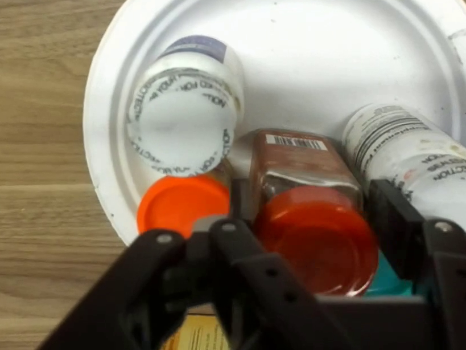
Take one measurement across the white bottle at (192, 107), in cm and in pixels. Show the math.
Actual span ≈ 3.8 cm
Opposite edges: (138, 85), (237, 125)
Span in the image = √((237 − 138)² + (125 − 85)²) = 107 px
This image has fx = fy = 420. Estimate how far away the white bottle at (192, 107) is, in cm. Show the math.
Distance from the camera = focal length × actual span / span in the image = 420 × 3.8 / 107 = 14.9 cm
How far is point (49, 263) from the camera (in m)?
0.281
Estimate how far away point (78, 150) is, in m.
0.250
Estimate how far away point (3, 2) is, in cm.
22.1
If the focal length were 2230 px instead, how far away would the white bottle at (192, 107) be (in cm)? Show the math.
Distance from the camera = focal length × actual span / span in the image = 2230 × 3.8 / 107 = 79.2 cm
